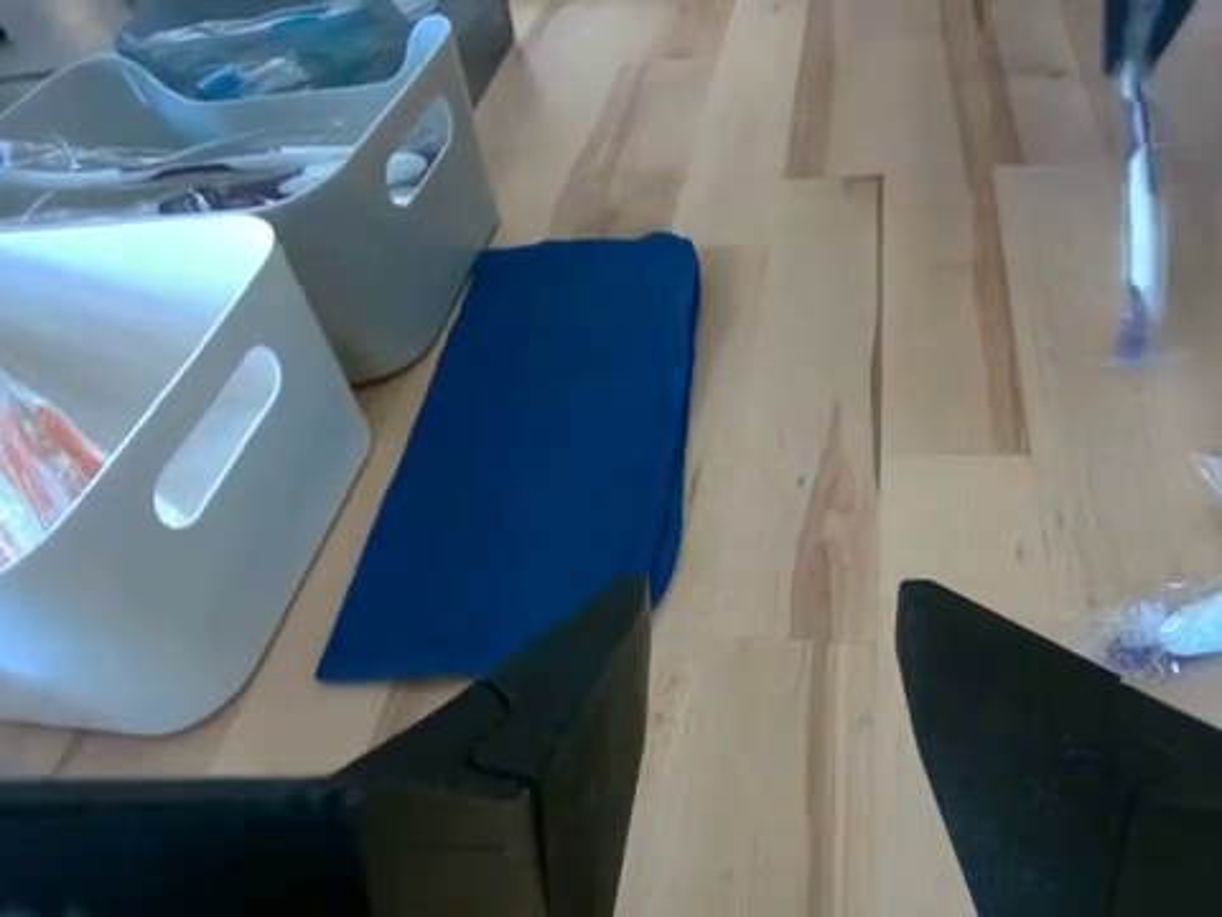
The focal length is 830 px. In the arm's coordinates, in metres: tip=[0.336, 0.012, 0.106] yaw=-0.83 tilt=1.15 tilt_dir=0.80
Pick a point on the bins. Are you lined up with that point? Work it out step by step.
Bins: pixel (110, 513)
Going straight down, the gripper lands at: (813, 876)
Error right in the image ≈ -0.147 m
Error up in the image ≈ 0.059 m
Image right, in the arm's axes = (cos(yaw), sin(yaw)) = (cos(-0.83), sin(-0.83)) = (0.675, -0.738)
Image up, in the arm's axes = (-sin(yaw), cos(yaw)) = (0.738, 0.675)
Move = error right · image right + error up · image up = -0.147 · (0.675, -0.738) + 0.059 · (0.738, 0.675) = (-0.056, 0.148) m
Target = tip + move = (0.336, 0.012) + (-0.056, 0.148) = (0.280, 0.160) m
Length of the move = √((-0.056)² + 0.148²) = 0.158 m
Lined up (within 0.02 m)? 0.158 ≥ 0.02, so no
